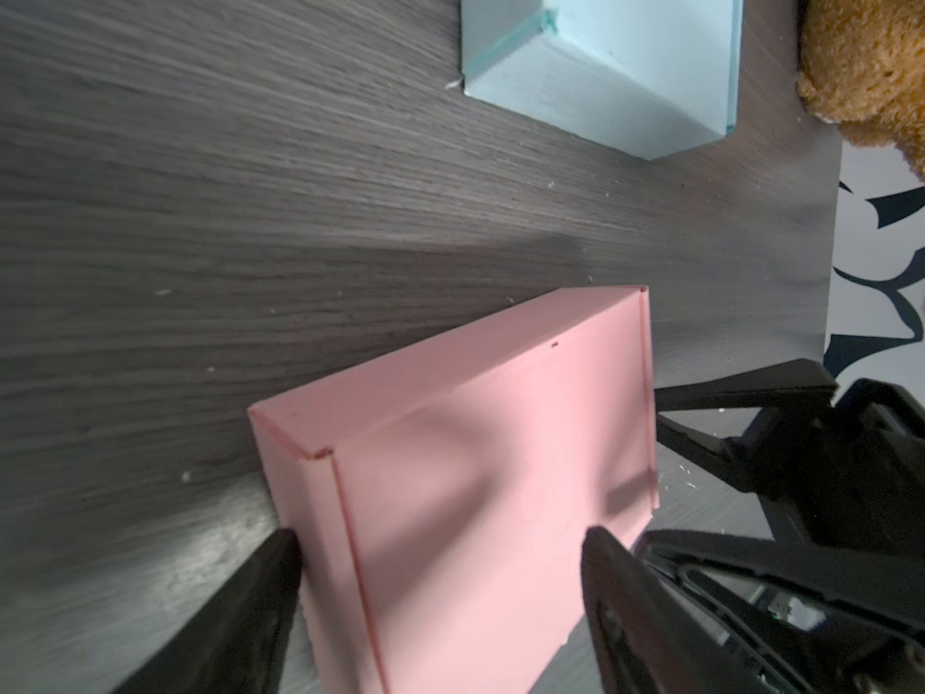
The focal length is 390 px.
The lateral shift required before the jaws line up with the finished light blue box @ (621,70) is 69mm to the right.
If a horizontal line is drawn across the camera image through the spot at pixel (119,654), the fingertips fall above it.
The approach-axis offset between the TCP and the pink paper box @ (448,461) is 10mm.
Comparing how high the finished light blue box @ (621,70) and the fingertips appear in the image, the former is higher.
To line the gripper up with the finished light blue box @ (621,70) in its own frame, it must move 103mm up.
